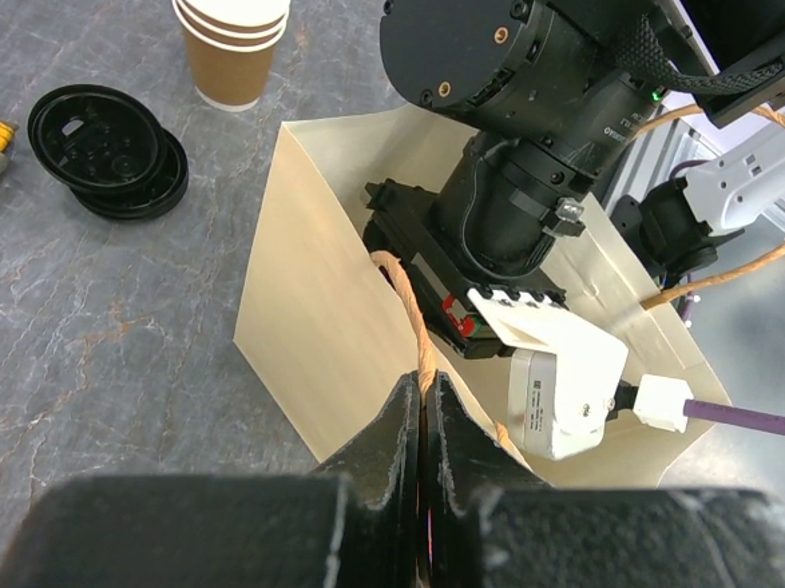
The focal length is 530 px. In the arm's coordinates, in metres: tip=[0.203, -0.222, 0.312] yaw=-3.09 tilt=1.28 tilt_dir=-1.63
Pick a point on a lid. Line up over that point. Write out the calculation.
Lid: pixel (96, 139)
Where the gripper would land: (302, 478)
Error right in the image ≈ -0.185 m
Error up in the image ≈ 0.248 m
Image right, in the arm's axes = (cos(yaw), sin(yaw)) = (cos(-3.09), sin(-3.09)) = (-0.999, -0.052)
Image up, in the arm's axes = (-sin(yaw), cos(yaw)) = (0.052, -0.999)
Move = error right × image right + error up × image up = -0.185 × (-0.999, -0.052) + 0.248 × (0.052, -0.999) = (0.198, -0.238) m
Target = tip + move = (0.203, -0.222) + (0.198, -0.238) = (0.401, -0.460) m
Length of the move = √(0.198² + (-0.238)²) = 0.310 m
Lined up before moving (within 0.02 m)? 0.310 ≥ 0.02, so no
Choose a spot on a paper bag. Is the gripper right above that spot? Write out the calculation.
Paper bag: pixel (322, 330)
Where the gripper would land: (302, 478)
Error right in the image ≈ -0.015 m, ignoring height (the point only appears right of the landing spot because of the viewpoint)
Error up in the image ≈ 0.056 m
Image right, in the arm's axes = (cos(yaw), sin(yaw)) = (cos(-3.09), sin(-3.09)) = (-0.999, -0.052)
Image up, in the arm's axes = (-sin(yaw), cos(yaw)) = (0.052, -0.999)
Move = error right × image right + error up × image up = -0.015 × (-0.999, -0.052) + 0.056 × (0.052, -0.999) = (0.018, -0.055) m
Target = tip + move = (0.203, -0.222) + (0.018, -0.055) = (0.221, -0.277) m
Length of the move = √(0.018² + (-0.055)²) = 0.058 m
Lined up (within 0.02 m)? 0.058 ≥ 0.02, so no
